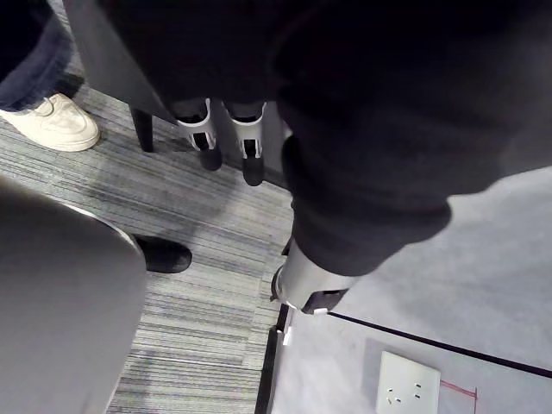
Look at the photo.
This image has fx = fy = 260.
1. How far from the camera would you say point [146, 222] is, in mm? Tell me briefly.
Point [146, 222] lies at roughly 571 mm from the camera.
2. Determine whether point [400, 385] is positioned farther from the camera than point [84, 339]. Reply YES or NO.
YES
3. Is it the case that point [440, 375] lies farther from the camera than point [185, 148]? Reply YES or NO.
NO
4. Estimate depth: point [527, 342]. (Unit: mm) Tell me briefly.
From the viewpoint of this photo, point [527, 342] is 260 mm away.
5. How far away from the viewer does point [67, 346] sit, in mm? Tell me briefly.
The distance between the lens and point [67, 346] is 122 mm.
